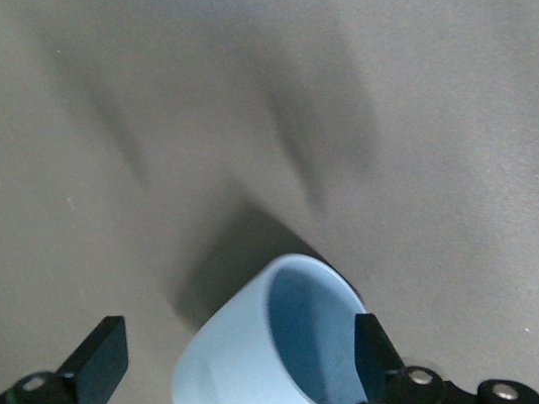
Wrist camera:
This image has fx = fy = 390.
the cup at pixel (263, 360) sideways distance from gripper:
0.9 cm to the right
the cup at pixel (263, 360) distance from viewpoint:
16.0 cm
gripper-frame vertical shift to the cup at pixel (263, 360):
0.6 cm down
